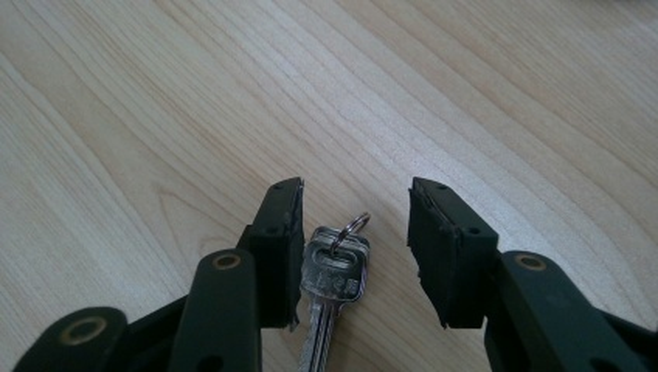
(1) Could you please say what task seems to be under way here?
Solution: The gripper seems to be getting into position to pick up the keys, or to have just let them go.
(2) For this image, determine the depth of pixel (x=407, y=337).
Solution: 4.9 inches.
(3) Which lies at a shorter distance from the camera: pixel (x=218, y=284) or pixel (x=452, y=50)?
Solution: Pixel (x=218, y=284).
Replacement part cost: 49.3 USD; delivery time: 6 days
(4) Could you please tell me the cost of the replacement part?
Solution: The replacement part costs 49.3 USD.
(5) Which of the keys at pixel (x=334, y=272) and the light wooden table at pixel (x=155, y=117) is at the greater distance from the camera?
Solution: The light wooden table.
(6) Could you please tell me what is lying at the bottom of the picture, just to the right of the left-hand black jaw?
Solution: It is a small bunch of silver metal keys on a ring.
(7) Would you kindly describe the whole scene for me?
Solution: Two black gripper fingers reach in from the bottom left and bottom right of the view. Between them, close to the left finger, some silver keys on a small ring lie on a pale surface with a wood grain. The rest of the surface in view is mostly clear.
